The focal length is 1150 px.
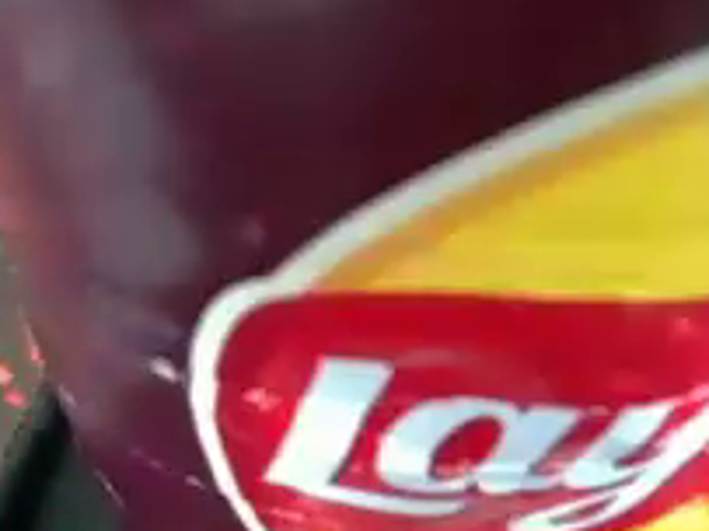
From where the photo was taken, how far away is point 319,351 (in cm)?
5.2

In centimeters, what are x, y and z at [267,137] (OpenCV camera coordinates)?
(-0.3, -0.5, 4.4)

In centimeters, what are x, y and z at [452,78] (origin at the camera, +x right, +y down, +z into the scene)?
(0.3, -0.7, 4.1)

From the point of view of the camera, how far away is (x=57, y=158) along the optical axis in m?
0.048

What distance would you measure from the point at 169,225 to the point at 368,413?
0.047ft

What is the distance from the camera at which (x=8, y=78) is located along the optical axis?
0.046 metres

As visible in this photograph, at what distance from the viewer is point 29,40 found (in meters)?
0.044

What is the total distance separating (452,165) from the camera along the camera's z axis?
0.044m

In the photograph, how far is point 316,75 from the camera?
41 mm

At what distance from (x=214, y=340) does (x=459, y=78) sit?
1.9 cm

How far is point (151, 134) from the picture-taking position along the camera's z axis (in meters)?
0.045

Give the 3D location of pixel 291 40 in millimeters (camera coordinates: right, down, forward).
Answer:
(-2, -8, 41)

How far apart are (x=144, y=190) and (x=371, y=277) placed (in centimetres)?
1.0

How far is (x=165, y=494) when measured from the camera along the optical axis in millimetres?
67

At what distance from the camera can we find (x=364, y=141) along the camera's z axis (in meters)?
0.043

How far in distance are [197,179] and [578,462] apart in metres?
0.026
